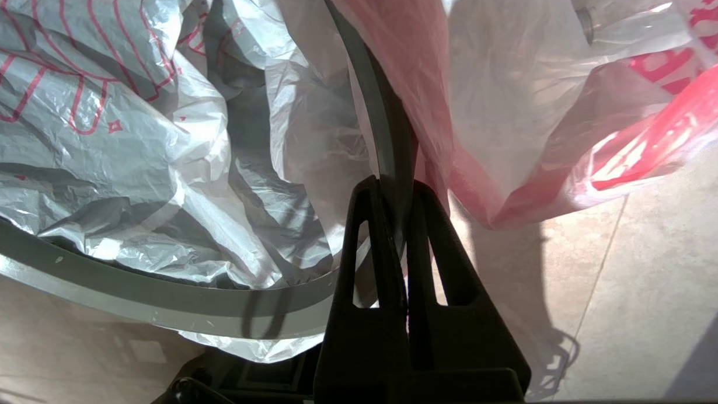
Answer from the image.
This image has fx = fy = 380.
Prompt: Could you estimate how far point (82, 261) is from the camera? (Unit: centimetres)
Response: 21.6 centimetres.

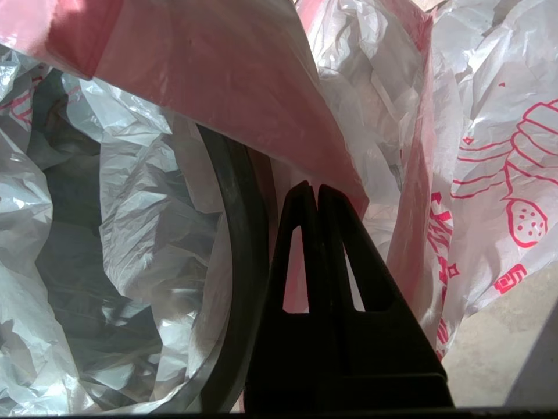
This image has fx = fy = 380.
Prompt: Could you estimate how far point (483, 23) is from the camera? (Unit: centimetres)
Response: 30.2 centimetres.

